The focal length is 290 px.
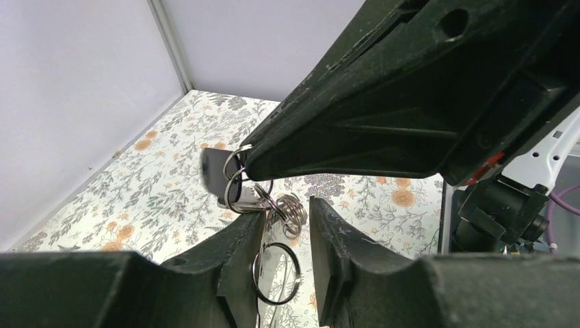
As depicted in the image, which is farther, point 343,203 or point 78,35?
point 78,35

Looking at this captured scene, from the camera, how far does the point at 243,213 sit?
117 millimetres

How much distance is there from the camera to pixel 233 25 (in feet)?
2.31

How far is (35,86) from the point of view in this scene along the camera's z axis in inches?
21.30

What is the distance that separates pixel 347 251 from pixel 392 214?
462mm

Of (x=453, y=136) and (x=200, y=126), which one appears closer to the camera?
(x=453, y=136)

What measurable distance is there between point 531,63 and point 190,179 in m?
0.61

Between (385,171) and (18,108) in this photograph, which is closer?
(385,171)

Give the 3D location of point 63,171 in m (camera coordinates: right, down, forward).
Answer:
(-0.485, 0.010, 0.620)

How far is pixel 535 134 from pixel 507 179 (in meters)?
0.30

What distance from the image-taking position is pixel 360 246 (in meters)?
0.08

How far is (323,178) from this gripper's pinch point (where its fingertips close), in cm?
43.7

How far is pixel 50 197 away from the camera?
60.3 centimetres

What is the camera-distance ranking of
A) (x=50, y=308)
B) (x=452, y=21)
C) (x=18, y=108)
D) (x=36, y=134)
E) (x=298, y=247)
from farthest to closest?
(x=36, y=134) → (x=18, y=108) → (x=298, y=247) → (x=452, y=21) → (x=50, y=308)

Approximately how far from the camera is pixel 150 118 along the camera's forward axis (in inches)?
31.10

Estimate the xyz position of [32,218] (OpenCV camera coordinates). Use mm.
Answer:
(-513, 102, 577)

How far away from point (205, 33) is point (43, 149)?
446 millimetres

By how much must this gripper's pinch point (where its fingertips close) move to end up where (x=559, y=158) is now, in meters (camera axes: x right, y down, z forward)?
(0.304, -0.028, 0.179)

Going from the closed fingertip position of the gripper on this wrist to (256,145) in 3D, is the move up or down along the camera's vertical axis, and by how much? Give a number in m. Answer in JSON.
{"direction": "up", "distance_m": 0.026}

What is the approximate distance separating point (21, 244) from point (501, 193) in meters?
0.79

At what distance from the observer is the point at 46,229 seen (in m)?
0.56

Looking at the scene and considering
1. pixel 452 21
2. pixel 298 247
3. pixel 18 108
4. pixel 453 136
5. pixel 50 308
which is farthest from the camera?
pixel 18 108

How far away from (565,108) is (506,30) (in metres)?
0.03

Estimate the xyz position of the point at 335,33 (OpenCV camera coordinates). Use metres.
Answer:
(0.095, -0.287, 0.631)

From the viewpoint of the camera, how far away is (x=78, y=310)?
3.0 centimetres

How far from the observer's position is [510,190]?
13.44 inches

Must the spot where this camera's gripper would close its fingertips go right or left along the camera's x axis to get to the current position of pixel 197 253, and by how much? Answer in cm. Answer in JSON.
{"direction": "left", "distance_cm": 2.2}
